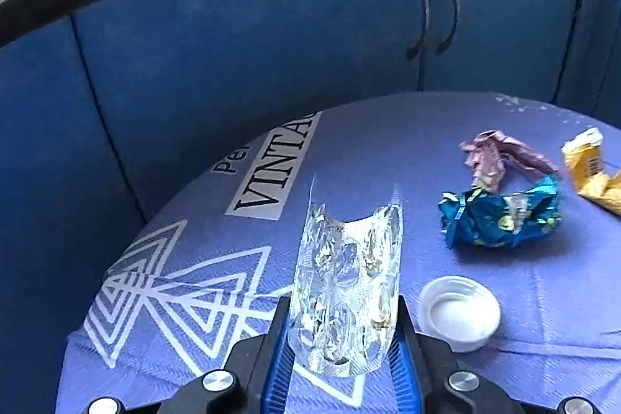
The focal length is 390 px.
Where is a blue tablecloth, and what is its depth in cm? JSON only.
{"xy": [570, 370], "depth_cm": 15.9}
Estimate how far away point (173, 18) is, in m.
0.23
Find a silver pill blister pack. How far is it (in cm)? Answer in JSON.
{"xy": [350, 280], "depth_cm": 11.5}
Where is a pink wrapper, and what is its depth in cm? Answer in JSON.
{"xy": [497, 153], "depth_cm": 26.0}
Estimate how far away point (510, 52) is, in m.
0.62
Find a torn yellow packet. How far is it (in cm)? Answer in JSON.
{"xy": [600, 174], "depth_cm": 24.9}
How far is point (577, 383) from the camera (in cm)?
15.4
